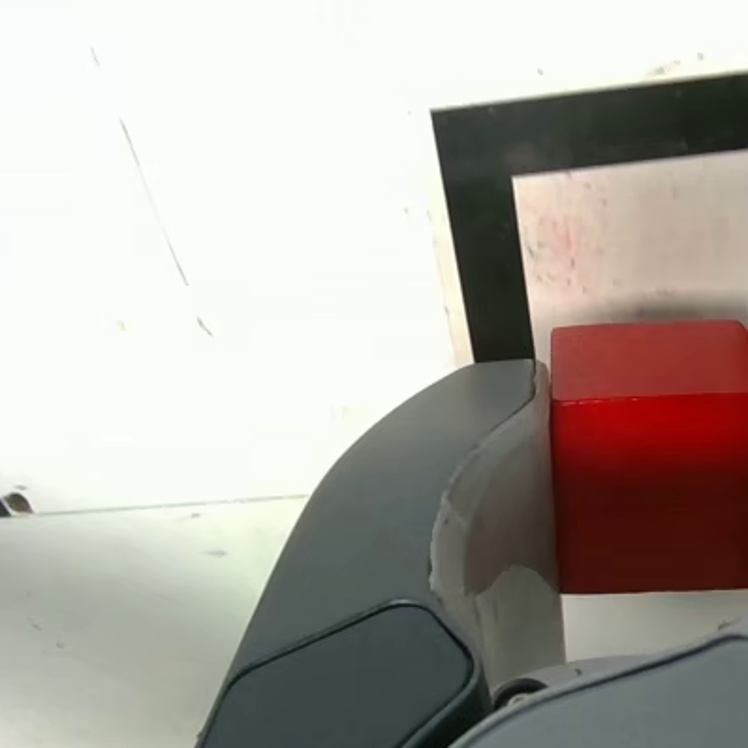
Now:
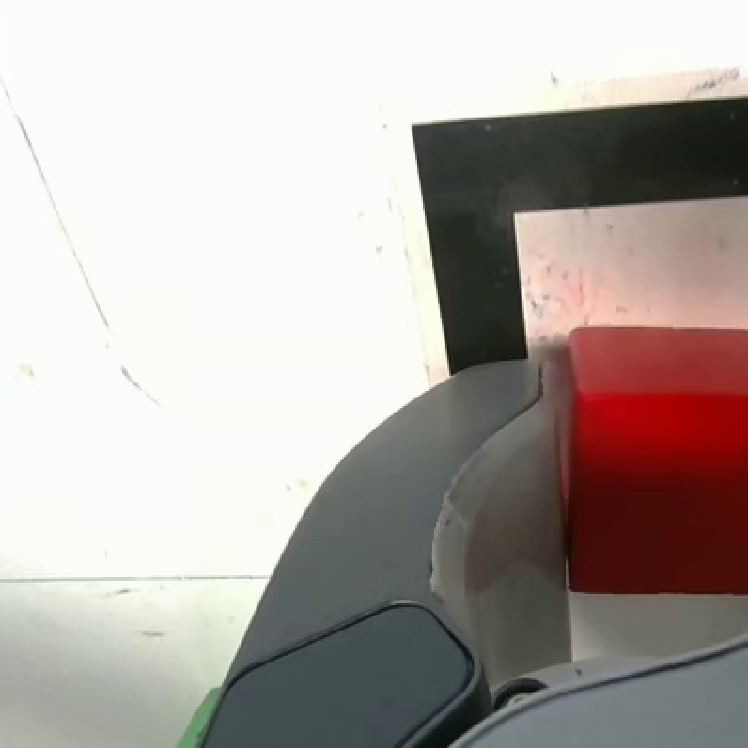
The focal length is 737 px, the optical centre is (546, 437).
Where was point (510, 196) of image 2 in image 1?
[508, 163]
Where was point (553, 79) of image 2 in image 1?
[540, 72]
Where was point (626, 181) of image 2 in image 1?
[599, 148]
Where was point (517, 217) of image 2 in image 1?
[515, 179]
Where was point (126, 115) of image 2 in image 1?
[206, 111]
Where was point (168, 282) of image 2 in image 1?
[236, 245]
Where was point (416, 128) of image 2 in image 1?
[434, 113]
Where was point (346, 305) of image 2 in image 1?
[380, 258]
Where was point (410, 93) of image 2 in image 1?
[424, 79]
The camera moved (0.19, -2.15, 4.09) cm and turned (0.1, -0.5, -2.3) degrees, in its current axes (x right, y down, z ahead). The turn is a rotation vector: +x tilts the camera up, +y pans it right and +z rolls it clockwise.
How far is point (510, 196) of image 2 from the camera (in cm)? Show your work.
Match in image 1: (508, 163)
Lens distortion: small
With the camera's turn undone = (508, 163) rotated by (-0.1, 0.5, 2.3) degrees = (525, 163)
Shift in y = 163 - 196 = -33 px
Pixels from centre = 163 - 437 = -274 px
Depth = (focal length · move down - pixels from centre · move ahead) / shift = (737 · (-2.15) - (-274) · 4.09) / (-33) = (-1584.55 - (-1120.66)) / (-33) = -463.89 / (-33) = 14.1 cm
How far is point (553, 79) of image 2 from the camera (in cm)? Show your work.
Match in image 1: (540, 72)
Lens distortion: small
With the camera's turn undone = (540, 72) rotated by (-0.1, 0.5, 2.3) degrees = (561, 74)
Shift in x = 561 - 553 = 8 px, too small to triangulate
Estimated depth ≈ 13.7 cm
